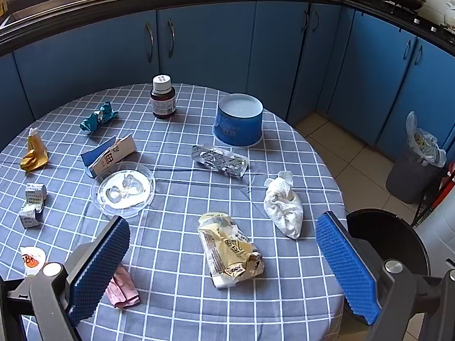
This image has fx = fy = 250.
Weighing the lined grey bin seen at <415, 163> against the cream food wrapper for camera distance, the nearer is the cream food wrapper.
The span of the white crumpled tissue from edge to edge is 0.05 metres.
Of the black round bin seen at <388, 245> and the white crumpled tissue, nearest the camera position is the white crumpled tissue.
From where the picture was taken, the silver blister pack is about 0.34 metres away.
